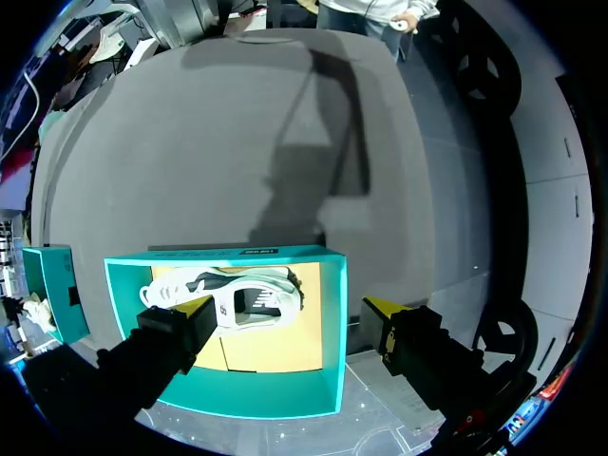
**Question:** Give me the range from the camera to point (211, 372).
**Answer:** 33.2 centimetres.

**Question:** Is point (131, 293) in front of point (395, 153), as seen from the camera? Write 1 for yes and 0 for no.
**Answer:** 1

**Question:** How far does the camera sit from point (263, 253)?
**Answer:** 28.2 centimetres.

